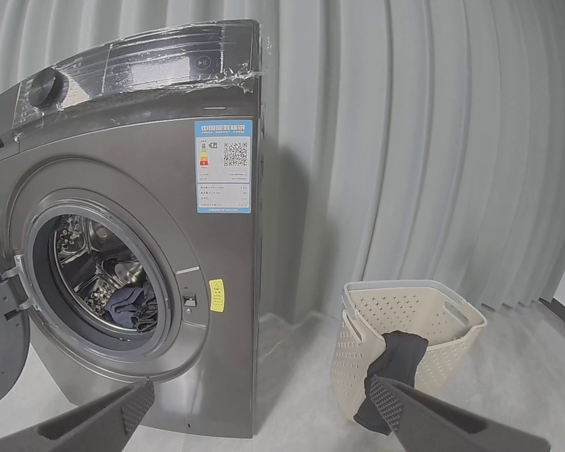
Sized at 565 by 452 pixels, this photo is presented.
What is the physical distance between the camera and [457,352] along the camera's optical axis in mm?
480

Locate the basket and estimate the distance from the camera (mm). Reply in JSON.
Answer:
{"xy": [436, 322], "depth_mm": 657}

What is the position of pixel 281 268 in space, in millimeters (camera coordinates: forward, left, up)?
(928, 3, -170)

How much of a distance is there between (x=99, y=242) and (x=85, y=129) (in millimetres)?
497

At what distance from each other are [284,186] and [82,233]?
27.48 inches

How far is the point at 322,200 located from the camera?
0.863 meters

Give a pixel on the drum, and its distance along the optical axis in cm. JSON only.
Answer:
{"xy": [120, 298], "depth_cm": 48.7}

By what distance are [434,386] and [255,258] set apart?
0.671 meters

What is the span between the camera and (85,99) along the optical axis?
0.218 m

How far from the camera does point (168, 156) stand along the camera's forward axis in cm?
25.8

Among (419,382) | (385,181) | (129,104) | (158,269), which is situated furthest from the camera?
(385,181)

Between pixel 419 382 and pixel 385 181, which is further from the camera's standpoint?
pixel 385 181

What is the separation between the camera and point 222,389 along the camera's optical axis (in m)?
0.370

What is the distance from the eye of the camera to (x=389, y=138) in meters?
0.844

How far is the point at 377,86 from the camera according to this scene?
72.9 cm

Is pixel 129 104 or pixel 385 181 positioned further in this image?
pixel 385 181

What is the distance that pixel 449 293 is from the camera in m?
0.633

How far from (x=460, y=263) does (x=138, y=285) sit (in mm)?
1315

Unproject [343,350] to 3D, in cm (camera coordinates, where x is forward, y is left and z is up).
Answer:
(57.9, -17.8, -33.8)
